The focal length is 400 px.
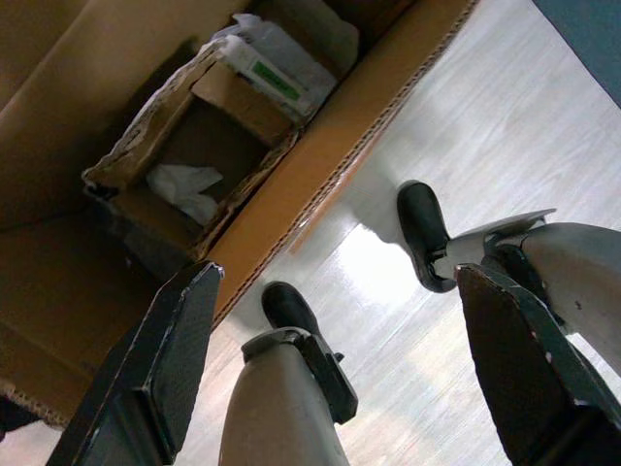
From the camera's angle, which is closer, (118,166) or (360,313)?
(118,166)

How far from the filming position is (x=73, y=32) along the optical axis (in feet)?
0.792

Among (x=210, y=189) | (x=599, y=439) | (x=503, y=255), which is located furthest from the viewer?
(x=210, y=189)

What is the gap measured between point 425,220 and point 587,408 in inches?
21.57

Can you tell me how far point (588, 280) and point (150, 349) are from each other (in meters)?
0.267

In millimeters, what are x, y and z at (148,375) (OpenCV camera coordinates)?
(-28, 24, 66)

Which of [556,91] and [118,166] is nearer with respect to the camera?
[118,166]

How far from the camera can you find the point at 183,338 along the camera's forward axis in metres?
0.079

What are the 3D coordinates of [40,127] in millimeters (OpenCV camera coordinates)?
(-194, -74, 277)

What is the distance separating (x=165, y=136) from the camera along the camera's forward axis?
41.3 centimetres

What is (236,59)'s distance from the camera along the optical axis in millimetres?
408

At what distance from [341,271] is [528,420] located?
542 mm

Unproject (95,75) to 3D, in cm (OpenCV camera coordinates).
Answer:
(-16.0, -11.5, 28.6)

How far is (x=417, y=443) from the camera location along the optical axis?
0.660 m

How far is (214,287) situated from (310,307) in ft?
1.740

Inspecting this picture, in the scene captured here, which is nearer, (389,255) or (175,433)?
(175,433)

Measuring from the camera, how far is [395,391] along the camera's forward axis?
0.649m

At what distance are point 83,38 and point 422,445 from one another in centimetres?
71.5

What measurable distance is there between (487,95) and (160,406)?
660 millimetres

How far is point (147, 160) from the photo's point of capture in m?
0.432

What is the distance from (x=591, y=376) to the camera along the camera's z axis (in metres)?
0.067

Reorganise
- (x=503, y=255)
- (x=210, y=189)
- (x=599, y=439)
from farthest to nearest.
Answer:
(x=210, y=189) → (x=503, y=255) → (x=599, y=439)

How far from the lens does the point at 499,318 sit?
0.087 m
